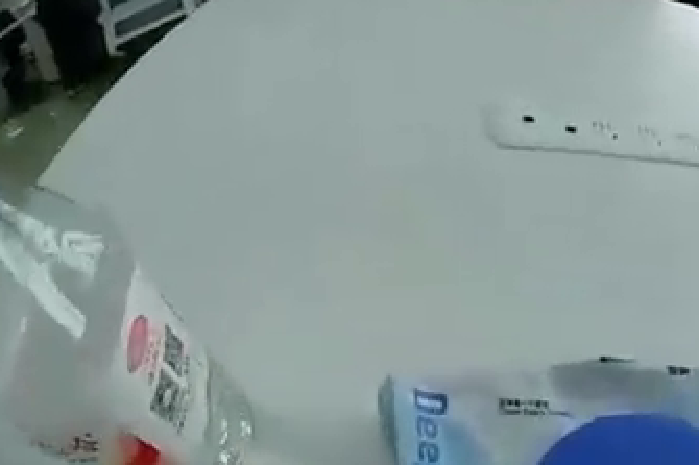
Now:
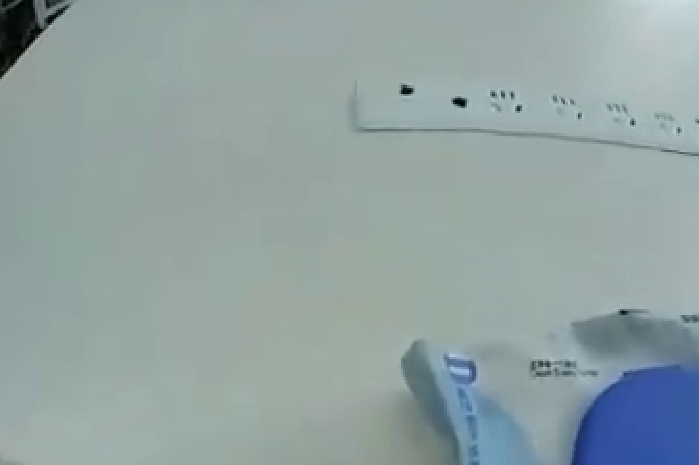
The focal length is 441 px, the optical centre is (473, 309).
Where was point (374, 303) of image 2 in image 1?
[533, 266]
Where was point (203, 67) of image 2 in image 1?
[347, 89]
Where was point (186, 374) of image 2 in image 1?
[382, 311]
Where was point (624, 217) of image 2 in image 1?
out of view
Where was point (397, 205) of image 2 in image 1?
[539, 202]
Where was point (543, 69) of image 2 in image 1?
[628, 107]
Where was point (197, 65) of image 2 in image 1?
[340, 87]
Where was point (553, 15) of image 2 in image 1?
[629, 61]
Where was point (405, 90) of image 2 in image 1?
[528, 119]
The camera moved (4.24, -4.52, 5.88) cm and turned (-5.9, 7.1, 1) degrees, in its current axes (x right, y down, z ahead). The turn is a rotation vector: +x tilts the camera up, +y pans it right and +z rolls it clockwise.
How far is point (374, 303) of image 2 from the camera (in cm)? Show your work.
In image 1: (533, 266)
Lens distortion: small
With the camera's turn undone = (533, 266) rotated by (5.9, -7.1, -1) degrees = (477, 220)
Shift in x = 477 - 374 = 103 px
Pixels from centre = 477 - 473 = 4 px
Depth = (focal length * move right - pixels from centre * move ahead) / shift = (441 * 4.24 - 4 * 5.88) / 103 = (1869.84 - 23.52) / 103 = 1846.32 / 103 = 17.9 cm
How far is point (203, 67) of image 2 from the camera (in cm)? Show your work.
In image 1: (347, 89)
Lens distortion: too large to triangulate
Estimated depth: about 23.4 cm
